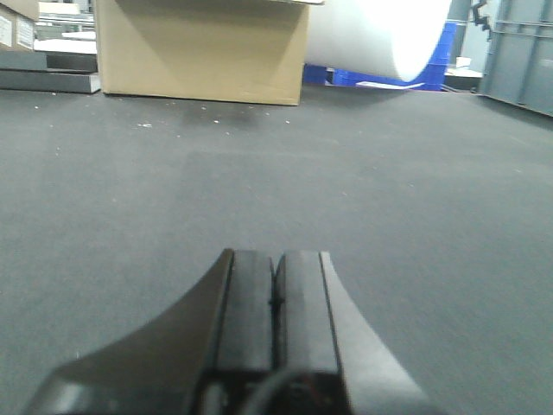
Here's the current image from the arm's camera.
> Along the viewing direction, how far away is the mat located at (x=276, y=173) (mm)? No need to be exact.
Depth: 584 mm.
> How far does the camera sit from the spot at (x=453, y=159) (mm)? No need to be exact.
About 709 mm from the camera.
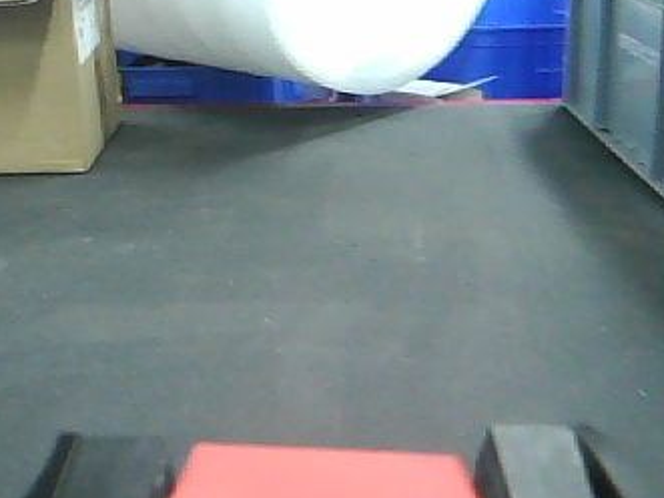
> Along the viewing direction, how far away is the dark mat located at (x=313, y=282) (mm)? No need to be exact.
Depth: 875 mm.
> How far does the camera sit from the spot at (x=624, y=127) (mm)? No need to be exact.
About 1158 mm from the camera.
